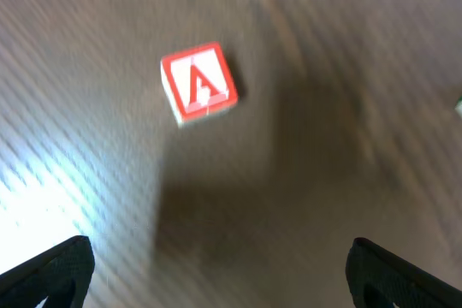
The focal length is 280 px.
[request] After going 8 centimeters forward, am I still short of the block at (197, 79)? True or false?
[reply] False.
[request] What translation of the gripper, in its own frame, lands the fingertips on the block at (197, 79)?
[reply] Left by 0.9 centimeters; up by 4.6 centimeters; forward by 6.0 centimeters.
